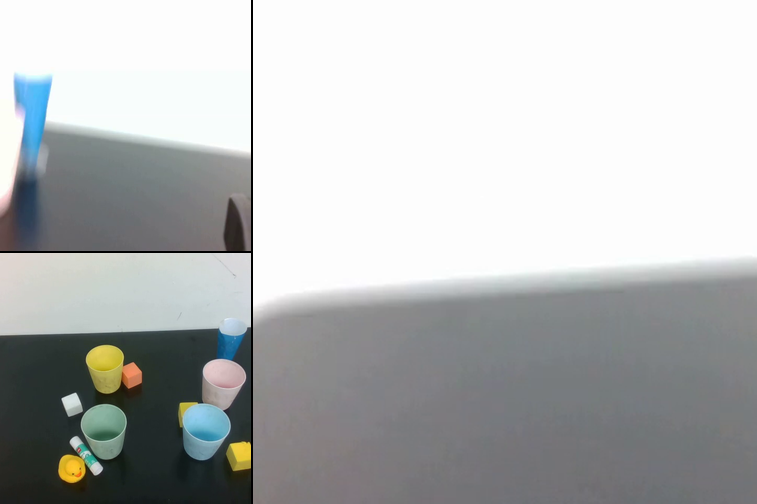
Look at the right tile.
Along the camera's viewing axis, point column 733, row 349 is 53.2 cm out.
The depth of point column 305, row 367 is 54.8 cm.
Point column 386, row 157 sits 60.2 cm from the camera.
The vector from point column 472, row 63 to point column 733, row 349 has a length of 24.2 cm.
